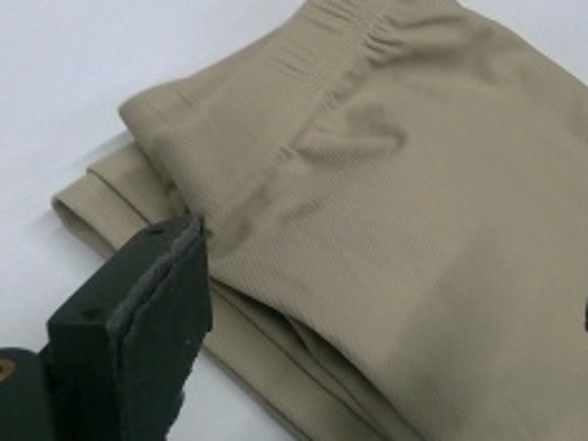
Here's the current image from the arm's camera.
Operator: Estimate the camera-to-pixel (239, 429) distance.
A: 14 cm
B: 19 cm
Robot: A: 14 cm
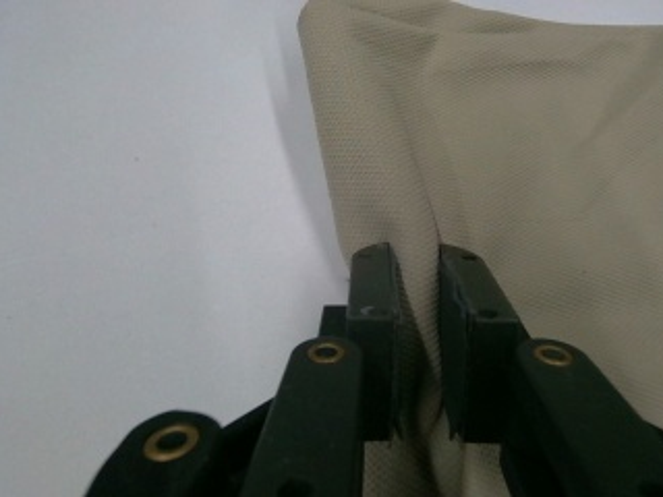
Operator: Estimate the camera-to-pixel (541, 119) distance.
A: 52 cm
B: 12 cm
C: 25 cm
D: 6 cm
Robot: B: 12 cm
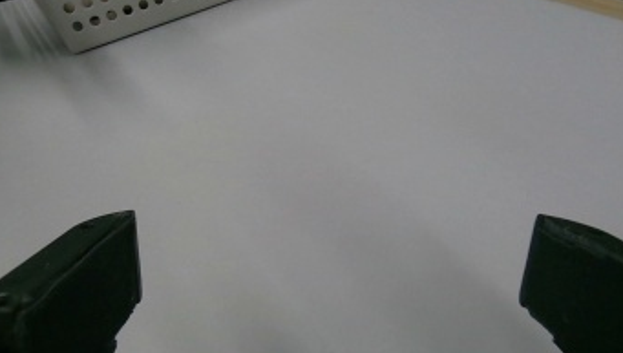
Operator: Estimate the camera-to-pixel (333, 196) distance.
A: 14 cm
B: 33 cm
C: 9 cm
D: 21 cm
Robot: D: 21 cm
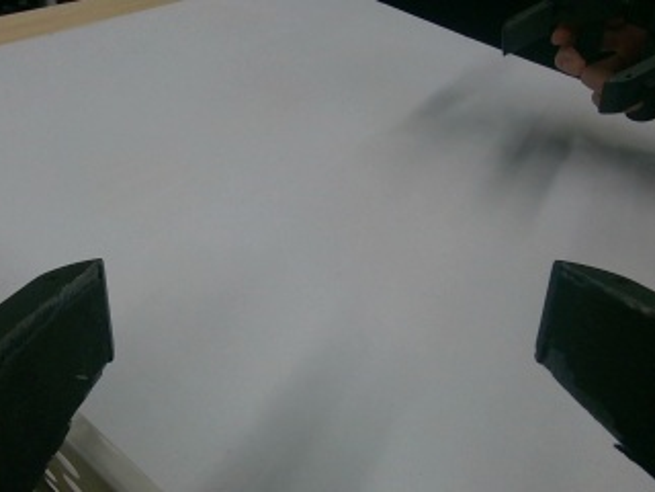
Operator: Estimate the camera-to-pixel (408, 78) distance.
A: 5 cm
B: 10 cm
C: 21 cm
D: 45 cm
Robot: D: 45 cm
